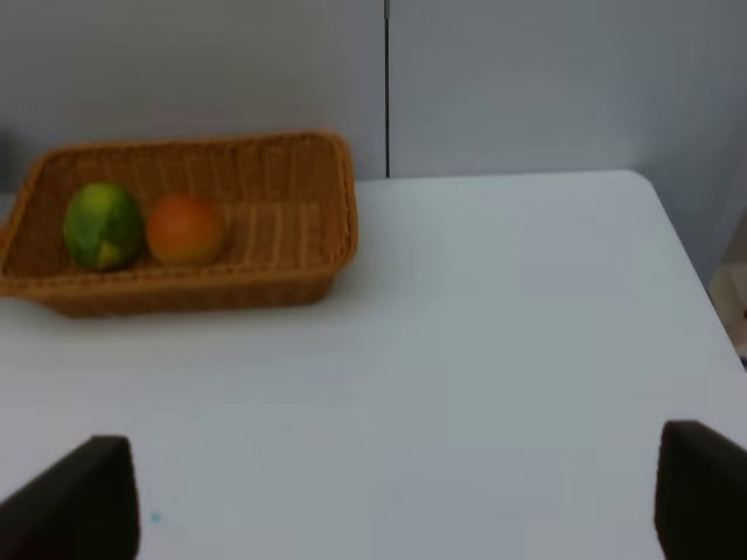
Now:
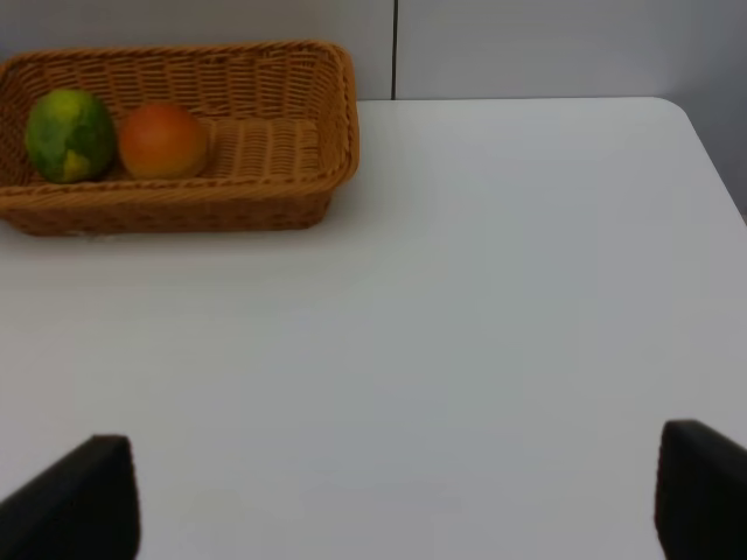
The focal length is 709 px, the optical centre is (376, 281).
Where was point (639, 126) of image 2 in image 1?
[611, 198]
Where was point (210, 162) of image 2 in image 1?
[226, 243]
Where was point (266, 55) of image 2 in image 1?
[274, 145]
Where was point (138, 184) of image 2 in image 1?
[165, 273]
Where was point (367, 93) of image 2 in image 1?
[364, 173]
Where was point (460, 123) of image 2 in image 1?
[450, 199]
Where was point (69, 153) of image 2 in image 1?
[103, 243]
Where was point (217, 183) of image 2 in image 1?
[234, 270]
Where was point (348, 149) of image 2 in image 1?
[347, 234]
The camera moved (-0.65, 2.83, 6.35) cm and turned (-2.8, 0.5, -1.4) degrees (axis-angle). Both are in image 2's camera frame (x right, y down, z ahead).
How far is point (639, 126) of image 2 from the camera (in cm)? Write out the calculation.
In image 1: (611, 198)
Lens distortion: small
Corrected for the turn = (611, 198) rotated by (2.8, -0.5, 1.4) degrees = (608, 169)
Parallax in y = 169 - 126 = 43 px
Pixels from centre = 169 - 281 = -112 px
Depth = (focal length · move down - pixels from centre · move ahead) / parallax = (709 · 2.83 - (-112) · 6.35) / 43 = (2006.47 - (-711.2)) / 43 = 2717.67 / 43 = 63.2 cm
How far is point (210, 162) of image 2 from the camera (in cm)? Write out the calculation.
In image 1: (226, 243)
Lens distortion: small
Corrected for the turn = (226, 243) rotated by (2.8, -0.5, 1.4) degrees = (220, 204)
Parallax in y = 204 - 162 = 42 px
Pixels from centre = 204 - 281 = -77 px
Depth = (focal length · move down - pixels from centre · move ahead) / parallax = (709 · 2.83 - (-77) · 6.35) / 42 = (2006.47 - (-488.95)) / 42 = 2495.42 / 42 = 59.4 cm
